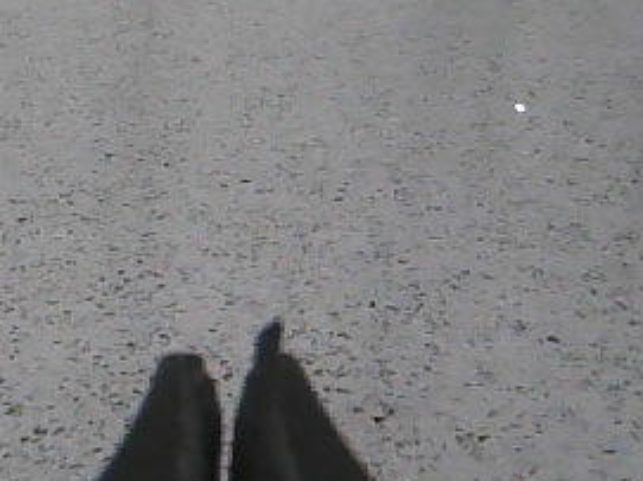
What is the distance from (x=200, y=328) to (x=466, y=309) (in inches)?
2.79

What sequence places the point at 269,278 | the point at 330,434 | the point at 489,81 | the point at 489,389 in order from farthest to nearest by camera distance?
1. the point at 489,81
2. the point at 269,278
3. the point at 489,389
4. the point at 330,434

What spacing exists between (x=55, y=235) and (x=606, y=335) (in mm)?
154

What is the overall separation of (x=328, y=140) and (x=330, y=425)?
0.317 meters

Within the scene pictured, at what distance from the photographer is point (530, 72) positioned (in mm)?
486

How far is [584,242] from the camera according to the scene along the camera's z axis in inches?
13.96

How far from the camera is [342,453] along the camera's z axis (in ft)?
0.311

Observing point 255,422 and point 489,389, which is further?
point 489,389

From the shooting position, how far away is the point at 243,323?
305mm

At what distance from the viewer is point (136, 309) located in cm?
30.7

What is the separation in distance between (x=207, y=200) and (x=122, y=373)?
9.5 centimetres

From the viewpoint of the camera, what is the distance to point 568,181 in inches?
15.45

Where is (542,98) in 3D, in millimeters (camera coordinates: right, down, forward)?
(85, -56, 459)

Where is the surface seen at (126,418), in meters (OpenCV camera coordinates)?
(-0.044, 0.040, 0.268)

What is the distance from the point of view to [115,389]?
277mm

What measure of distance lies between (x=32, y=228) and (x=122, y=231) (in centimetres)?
2.7

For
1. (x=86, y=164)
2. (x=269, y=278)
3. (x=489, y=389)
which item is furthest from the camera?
(x=86, y=164)

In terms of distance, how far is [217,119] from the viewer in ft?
1.389

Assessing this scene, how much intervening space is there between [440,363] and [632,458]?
0.049 metres

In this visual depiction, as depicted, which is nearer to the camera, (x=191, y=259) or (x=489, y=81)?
(x=191, y=259)

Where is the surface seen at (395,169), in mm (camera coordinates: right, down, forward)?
(25, -24, 393)

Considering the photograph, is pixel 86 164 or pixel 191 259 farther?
pixel 86 164

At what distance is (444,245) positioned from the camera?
1.143 ft
